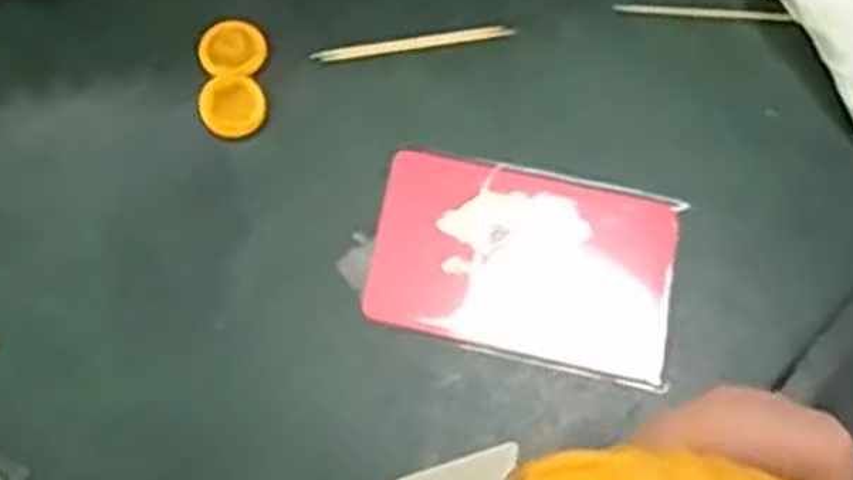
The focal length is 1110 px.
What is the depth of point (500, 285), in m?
0.326
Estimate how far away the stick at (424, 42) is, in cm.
35.3
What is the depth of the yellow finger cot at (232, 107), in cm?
34.8
